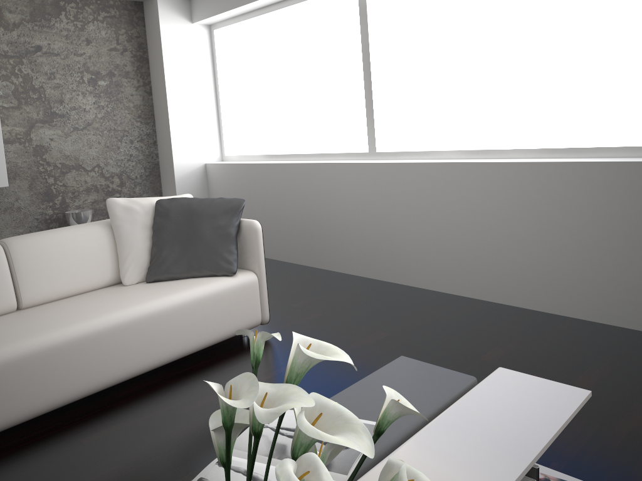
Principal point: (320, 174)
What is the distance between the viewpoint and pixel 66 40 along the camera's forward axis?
491 centimetres

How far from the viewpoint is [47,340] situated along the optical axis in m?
2.29

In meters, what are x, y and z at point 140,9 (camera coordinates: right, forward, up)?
(-1.76, 5.39, 1.61)

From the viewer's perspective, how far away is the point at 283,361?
2778 millimetres

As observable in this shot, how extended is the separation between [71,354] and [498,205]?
240 cm

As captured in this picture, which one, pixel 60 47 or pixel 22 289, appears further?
pixel 60 47

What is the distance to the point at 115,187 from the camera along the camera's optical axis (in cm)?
523

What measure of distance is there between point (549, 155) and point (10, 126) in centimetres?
418

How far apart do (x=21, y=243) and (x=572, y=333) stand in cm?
287

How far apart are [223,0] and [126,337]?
11.3ft

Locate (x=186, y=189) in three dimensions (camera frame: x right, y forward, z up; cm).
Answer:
(-133, 544, -15)

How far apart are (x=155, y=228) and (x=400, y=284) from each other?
5.79 ft

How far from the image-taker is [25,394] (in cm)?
221

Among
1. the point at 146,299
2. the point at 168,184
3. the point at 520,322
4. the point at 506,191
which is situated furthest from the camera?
the point at 168,184

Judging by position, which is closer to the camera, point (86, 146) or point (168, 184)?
point (86, 146)

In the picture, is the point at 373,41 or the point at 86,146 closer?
the point at 373,41

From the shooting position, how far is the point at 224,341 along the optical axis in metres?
3.09

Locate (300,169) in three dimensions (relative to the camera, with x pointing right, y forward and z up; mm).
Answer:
(-168, 4556, 41)

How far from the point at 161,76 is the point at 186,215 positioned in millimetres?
2567

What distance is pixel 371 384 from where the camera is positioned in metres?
1.80

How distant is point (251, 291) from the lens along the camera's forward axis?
3054mm

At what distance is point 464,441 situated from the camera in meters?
1.44

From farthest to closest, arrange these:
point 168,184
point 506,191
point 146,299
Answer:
point 168,184, point 506,191, point 146,299
